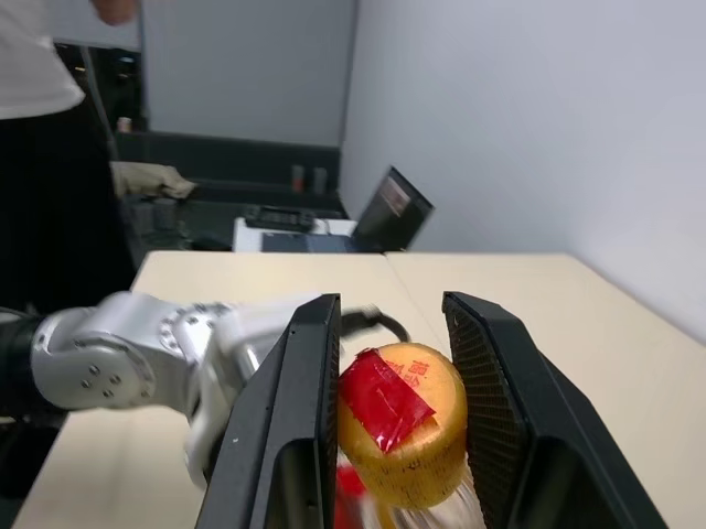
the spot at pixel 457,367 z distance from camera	0.091 meters.
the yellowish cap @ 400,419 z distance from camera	0.076 meters.
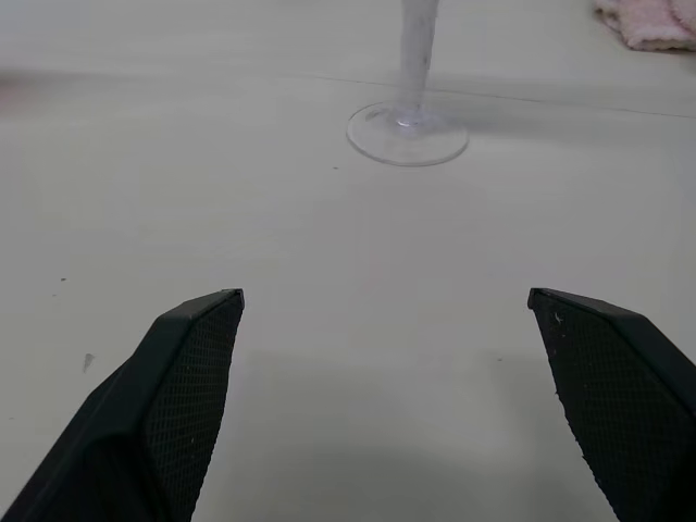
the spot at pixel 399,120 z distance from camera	0.256 meters.
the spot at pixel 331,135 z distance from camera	0.251 meters.
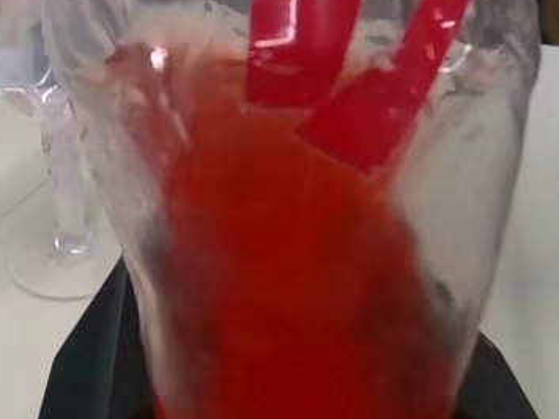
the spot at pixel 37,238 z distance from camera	0.321 meters.
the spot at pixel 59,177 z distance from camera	0.278 meters.
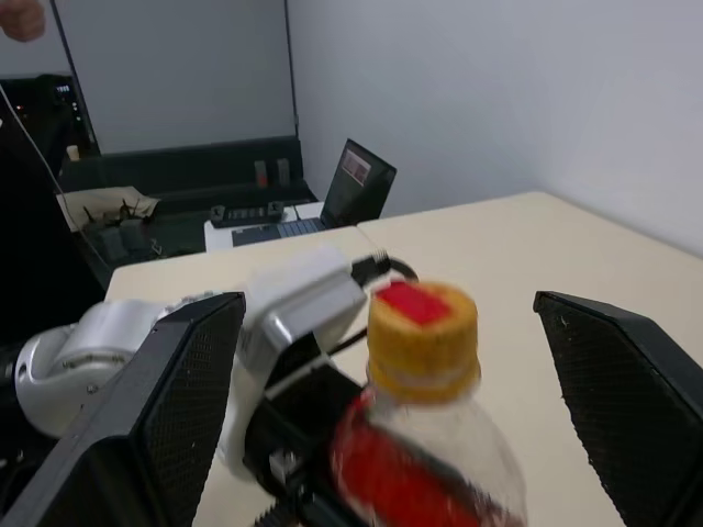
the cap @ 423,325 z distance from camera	0.093 meters.
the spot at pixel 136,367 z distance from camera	0.068 meters.
